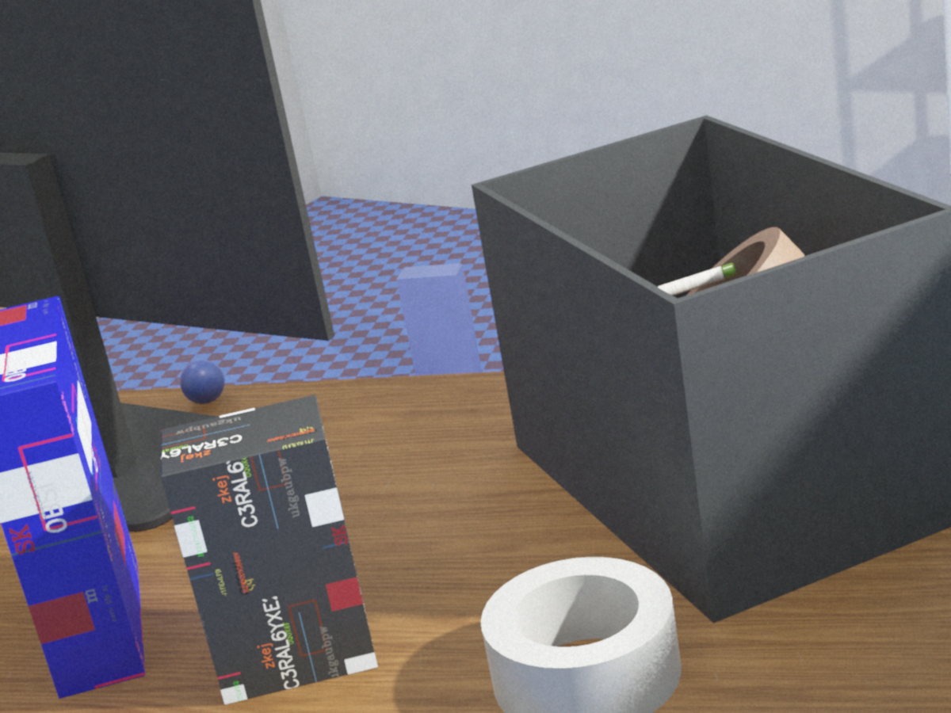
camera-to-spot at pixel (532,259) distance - 111 centimetres.
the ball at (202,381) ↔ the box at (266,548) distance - 46 centimetres.
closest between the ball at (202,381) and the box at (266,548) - The box.
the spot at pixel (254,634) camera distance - 100 centimetres.
